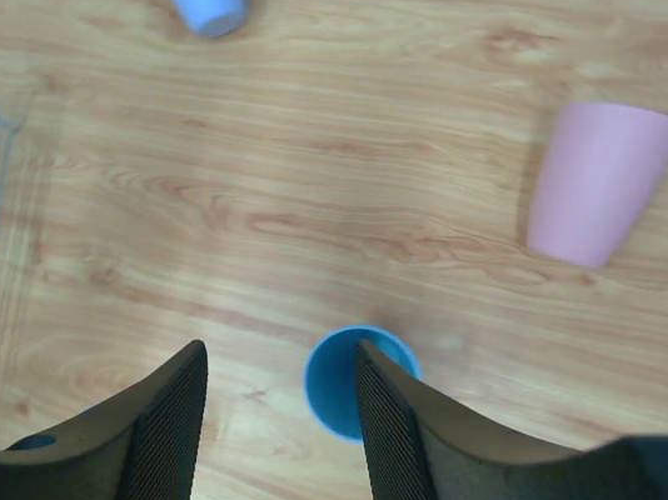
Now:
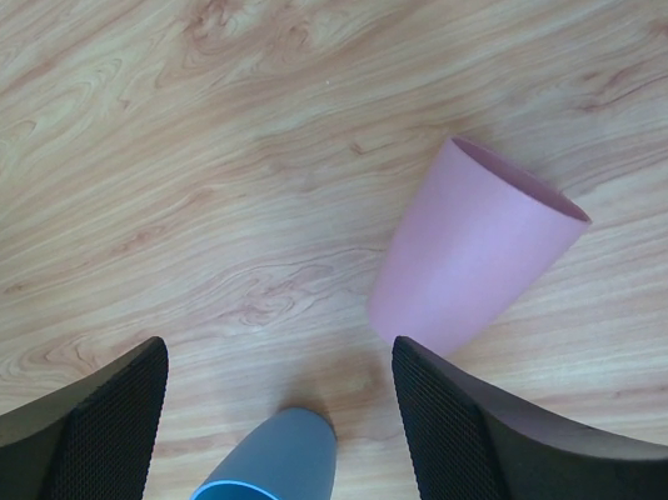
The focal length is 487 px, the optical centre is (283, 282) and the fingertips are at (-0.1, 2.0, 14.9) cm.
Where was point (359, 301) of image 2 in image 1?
[489, 283]
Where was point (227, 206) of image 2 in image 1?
[434, 164]
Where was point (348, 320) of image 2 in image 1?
[473, 292]
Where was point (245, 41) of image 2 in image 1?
[524, 70]
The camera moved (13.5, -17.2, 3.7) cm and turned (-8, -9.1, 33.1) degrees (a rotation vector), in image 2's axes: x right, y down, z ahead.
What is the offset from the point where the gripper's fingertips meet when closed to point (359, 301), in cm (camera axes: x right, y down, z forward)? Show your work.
Same point in image 1: (489, 283)
Lens distortion: small
Corrected for the turn = (489, 283) rotated by (8, 9.1, -33.1) degrees = (532, 66)
Disparity in y = 66 - 301 = -235 px
Pixels from centre = 66 - 282 = -216 px
Depth = (focal length * move down - pixels from centre * move ahead) / disparity = (487 * (-17.2) - (-216) * 3.7) / (-235) = (-8376.4 - (-799.2)) / (-235) = -7577.2 / (-235) = 32.2 cm
Right of the camera = (x - centre x) * depth / focal length = (359 - 283) * 32.2 / 487 = 5.0 cm
Down from the camera = (y - centre y) * depth / focal length = (301 - 282) * 32.2 / 487 = 1.3 cm
Offset = (right, down, depth) - fingertips = (5.0, 1.3, 32.2) - (-0.1, 2.0, 14.9) = (5.1, -0.7, 17.3) cm
Between the fingers? no
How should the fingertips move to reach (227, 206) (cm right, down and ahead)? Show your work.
Same point in image 1: (434, 164)
Lens distortion: small
Corrected for the turn = (434, 164) rotated by (8, 9.1, -33.1) degrees = (409, -11)
Disparity in y = -11 - 206 = -217 px
Pixels from centre = -11 - 282 = -293 px
Depth = (focal length * move down - pixels from centre * move ahead) / disparity = (487 * (-17.2) - (-293) * 3.7) / (-217) = (-8376.4 - (-1084.1)) / (-217) = -7292.3 / (-217) = 33.6 cm
Right of the camera = (x - centre x) * depth / focal length = (227 - 283) * 33.6 / 487 = -3.9 cm
Down from the camera = (y - centre y) * depth / focal length = (206 - 282) * 33.6 / 487 = -5.2 cm
Offset = (right, down, depth) - fingertips = (-3.9, -5.2, 33.6) - (-0.1, 2.0, 14.9) = (-3.8, -7.2, 18.7) cm
Between the fingers? no
